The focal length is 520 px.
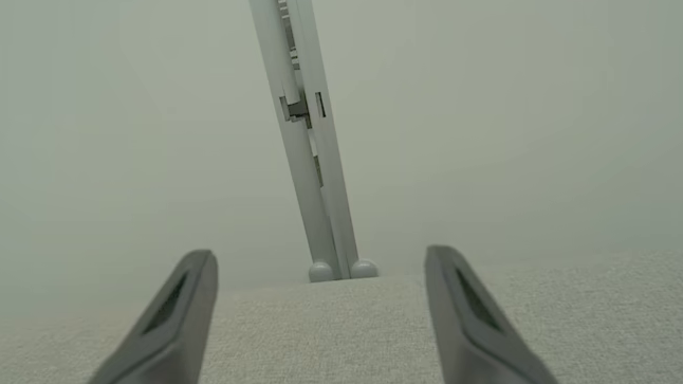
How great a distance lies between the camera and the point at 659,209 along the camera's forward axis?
0.730 metres

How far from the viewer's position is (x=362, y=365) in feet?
1.163

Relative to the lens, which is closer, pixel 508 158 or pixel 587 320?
pixel 587 320

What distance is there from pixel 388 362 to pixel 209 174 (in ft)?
1.740

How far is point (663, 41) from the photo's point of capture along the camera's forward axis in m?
0.662

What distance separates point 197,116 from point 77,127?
206 millimetres

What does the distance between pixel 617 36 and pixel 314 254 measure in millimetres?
505

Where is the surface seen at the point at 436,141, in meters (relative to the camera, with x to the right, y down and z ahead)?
(0.130, -0.070, 0.735)

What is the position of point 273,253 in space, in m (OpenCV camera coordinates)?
(-0.110, 0.100, 0.838)

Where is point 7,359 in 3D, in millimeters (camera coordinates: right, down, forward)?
(-312, 156, 454)

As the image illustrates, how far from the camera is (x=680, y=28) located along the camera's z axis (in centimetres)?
65.5

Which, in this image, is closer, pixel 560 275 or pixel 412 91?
pixel 560 275

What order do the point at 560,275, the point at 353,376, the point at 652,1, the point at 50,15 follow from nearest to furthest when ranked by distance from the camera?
the point at 353,376
the point at 560,275
the point at 652,1
the point at 50,15

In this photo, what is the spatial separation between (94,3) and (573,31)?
0.649m

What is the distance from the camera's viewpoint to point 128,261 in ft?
2.868

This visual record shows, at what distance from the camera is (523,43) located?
2.234 ft

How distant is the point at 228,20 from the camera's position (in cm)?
72.5

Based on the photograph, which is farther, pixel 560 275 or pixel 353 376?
pixel 560 275

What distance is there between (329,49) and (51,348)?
49.3 cm

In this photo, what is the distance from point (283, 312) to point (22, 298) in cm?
74.0

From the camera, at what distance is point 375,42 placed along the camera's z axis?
0.703 metres

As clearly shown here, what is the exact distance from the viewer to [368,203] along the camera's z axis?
77.9 centimetres

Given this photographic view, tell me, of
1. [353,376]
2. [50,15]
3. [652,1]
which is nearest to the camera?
[353,376]
